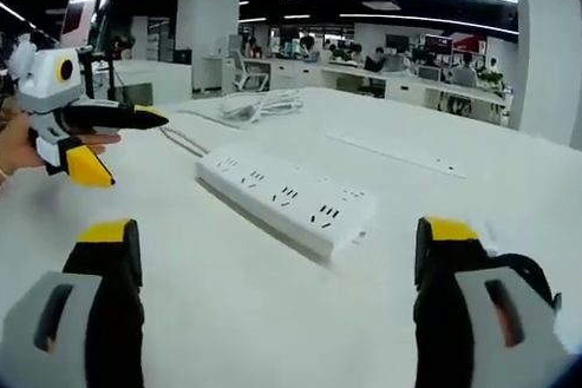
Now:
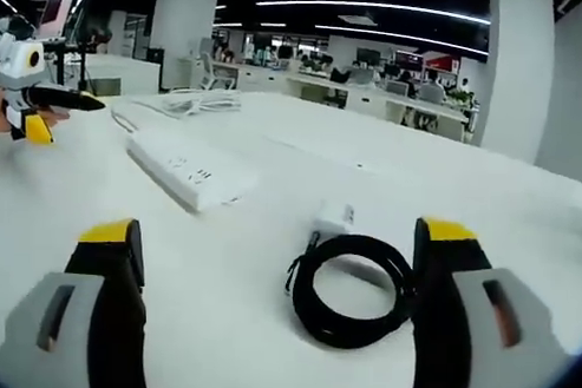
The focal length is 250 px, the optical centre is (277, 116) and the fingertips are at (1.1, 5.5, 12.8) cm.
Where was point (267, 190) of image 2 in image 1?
[383, 213]
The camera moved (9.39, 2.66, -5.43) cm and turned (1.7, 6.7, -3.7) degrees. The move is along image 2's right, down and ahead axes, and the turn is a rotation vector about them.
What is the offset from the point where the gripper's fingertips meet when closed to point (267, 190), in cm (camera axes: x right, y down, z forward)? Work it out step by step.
Match in image 1: (383, 213)
Lens distortion: too large to triangulate
Estimated depth ≈ 31.2 cm
Right of the camera ≈ -1.2 cm
Down from the camera ≈ 9.5 cm
Offset = (right, down, depth) - fingertips = (-1.2, 9.5, 31.2) - (1.1, 5.5, 12.8) = (-2.3, 4.0, 18.4) cm
Between the fingers? no
